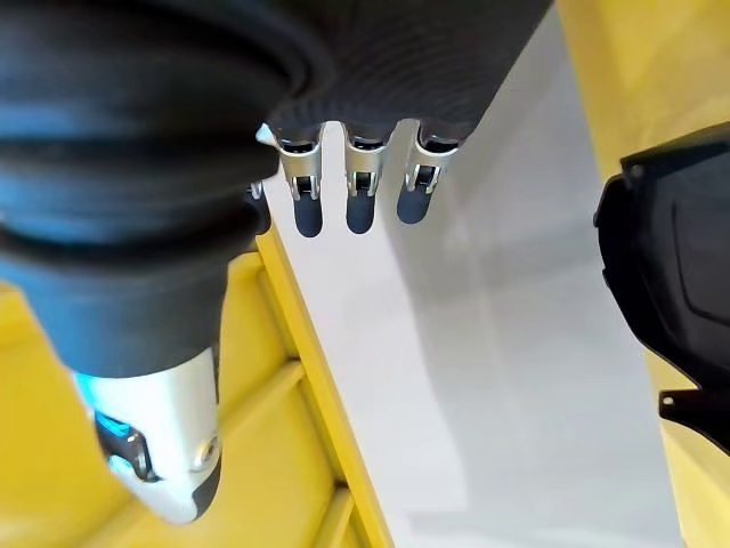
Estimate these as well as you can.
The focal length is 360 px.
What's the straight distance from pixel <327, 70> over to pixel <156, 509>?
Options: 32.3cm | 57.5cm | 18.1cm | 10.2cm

10.2cm

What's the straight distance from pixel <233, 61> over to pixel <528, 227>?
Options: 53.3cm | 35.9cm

53.3cm

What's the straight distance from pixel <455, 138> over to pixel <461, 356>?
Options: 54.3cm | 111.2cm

54.3cm

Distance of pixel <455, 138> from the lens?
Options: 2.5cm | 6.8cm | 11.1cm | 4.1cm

11.1cm

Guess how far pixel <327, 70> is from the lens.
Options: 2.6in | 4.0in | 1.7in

2.6in

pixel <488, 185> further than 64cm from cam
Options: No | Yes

No

